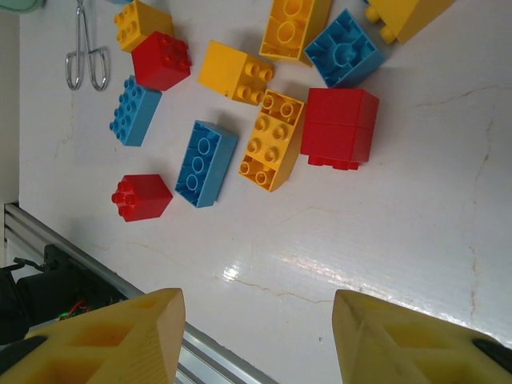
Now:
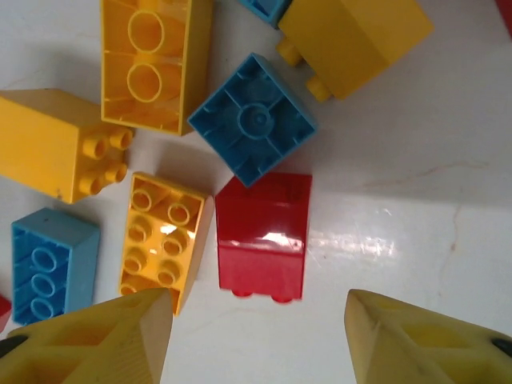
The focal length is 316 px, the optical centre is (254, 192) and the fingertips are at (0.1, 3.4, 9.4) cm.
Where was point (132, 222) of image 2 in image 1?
[259, 118]
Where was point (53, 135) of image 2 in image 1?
[233, 59]
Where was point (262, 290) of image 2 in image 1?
[327, 154]
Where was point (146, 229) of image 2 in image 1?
[265, 122]
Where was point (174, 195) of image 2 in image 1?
[286, 99]
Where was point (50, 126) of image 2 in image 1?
[233, 54]
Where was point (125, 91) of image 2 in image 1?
[274, 39]
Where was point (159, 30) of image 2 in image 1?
[300, 4]
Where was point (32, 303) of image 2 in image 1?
[187, 178]
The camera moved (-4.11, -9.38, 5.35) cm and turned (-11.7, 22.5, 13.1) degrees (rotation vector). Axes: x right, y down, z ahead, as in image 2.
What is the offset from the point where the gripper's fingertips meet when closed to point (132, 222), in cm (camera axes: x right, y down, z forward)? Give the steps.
Same point in image 1: (259, 118)
Lens distortion: small
Without the rotation = (259, 118) rotated by (11.7, -22.5, -13.1) degrees = (96, 52)
Parallax in y = 52 - 222 = -170 px
Pixels from centre = 52 - 192 = -140 px
Depth = (focal length · move down - pixels from centre · move ahead) / parallax = (316 · (-9.38) - (-140) · 5.35) / (-170) = (-2964.08 - (-749)) / (-170) = -2215.08 / (-170) = 13.0 cm
Right of the camera = (x - centre x) · depth / focal length = (132 - 254) · 13.0 / 316 = -5.0 cm
Down from the camera = (y - centre y) · depth / focal length = (222 - 192) · 13.0 / 316 = 1.2 cm
Offset = (right, down, depth) - fingertips = (-5.0, 1.2, 13.0) - (0.1, 3.4, 9.4) = (-5.1, -2.2, 3.6) cm
Would the fingertips close on that exact spot? no
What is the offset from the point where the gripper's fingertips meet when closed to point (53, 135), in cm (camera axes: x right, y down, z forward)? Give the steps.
Same point in image 1: (233, 59)
Lens distortion: small
Without the rotation = (233, 59) rotated by (11.7, -22.5, -13.1) degrees = (37, -25)
Parallax in y = -25 - 135 = -160 px
Pixels from centre = -25 - 192 = -217 px
Depth = (focal length · move down - pixels from centre · move ahead) / parallax = (316 · (-9.38) - (-217) · 5.35) / (-160) = (-2964.08 - (-1160.95)) / (-160) = -1803.13 / (-160) = 11.3 cm
Right of the camera = (x - centre x) · depth / focal length = (53 - 254) · 11.3 / 316 = -7.2 cm
Down from the camera = (y - centre y) · depth / focal length = (135 - 192) · 11.3 / 316 = -2.0 cm
Offset = (right, down, depth) - fingertips = (-7.2, -2.0, 11.3) - (0.1, 3.4, 9.4) = (-7.3, -5.4, 1.9) cm
Would the fingertips close on that exact spot? no
